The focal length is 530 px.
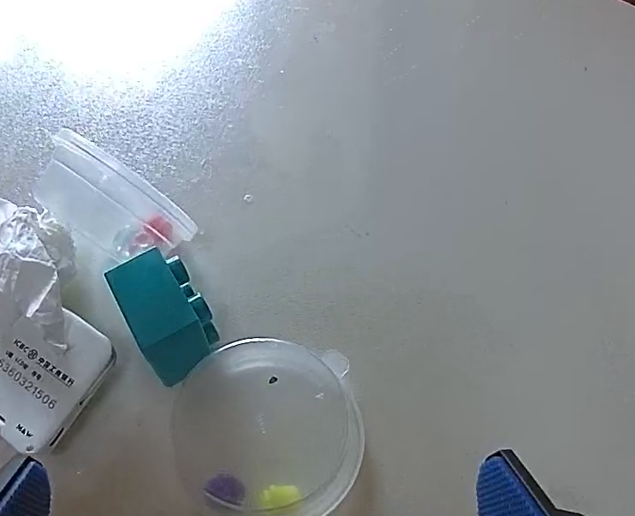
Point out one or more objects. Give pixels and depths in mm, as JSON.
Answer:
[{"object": "crumpled tissue", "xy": [21, 261], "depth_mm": 153}, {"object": "white table", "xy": [431, 120], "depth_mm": 236}]

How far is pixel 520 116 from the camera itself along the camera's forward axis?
0.242 m

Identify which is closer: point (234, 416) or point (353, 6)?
point (234, 416)

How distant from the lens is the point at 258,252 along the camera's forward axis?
195 mm

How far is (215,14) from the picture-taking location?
11.24 inches

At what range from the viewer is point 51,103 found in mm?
245

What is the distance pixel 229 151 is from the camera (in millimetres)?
223

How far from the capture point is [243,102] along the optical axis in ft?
0.790

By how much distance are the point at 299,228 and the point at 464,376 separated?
8.2 cm

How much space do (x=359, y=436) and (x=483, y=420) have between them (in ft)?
0.140

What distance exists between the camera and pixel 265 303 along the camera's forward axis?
0.603ft

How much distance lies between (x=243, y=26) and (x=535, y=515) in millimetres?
277

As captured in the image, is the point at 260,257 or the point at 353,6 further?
the point at 353,6

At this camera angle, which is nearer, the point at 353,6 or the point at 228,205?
the point at 228,205

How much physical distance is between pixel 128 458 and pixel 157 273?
0.199 feet

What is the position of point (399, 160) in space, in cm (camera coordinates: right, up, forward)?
(3.5, 4.2, 22.1)

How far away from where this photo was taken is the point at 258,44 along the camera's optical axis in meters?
0.267

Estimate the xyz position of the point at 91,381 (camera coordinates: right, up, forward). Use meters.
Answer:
(-0.070, -0.038, 0.149)
